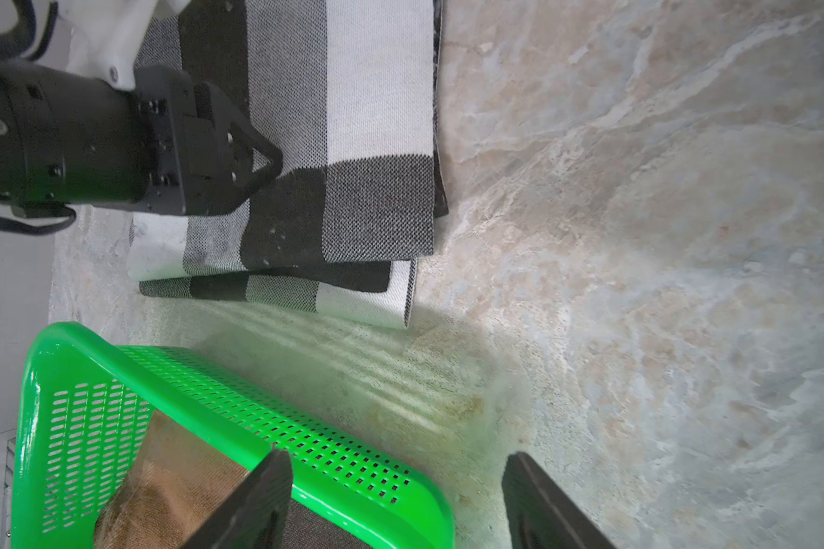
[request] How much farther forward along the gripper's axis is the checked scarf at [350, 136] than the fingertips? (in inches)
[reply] 7.3 inches
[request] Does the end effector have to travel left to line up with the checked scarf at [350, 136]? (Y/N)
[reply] Y
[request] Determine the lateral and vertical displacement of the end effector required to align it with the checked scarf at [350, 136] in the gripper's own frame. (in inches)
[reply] 1.6 inches left, then 2.8 inches up
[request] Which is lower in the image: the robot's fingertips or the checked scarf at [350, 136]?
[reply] the robot's fingertips
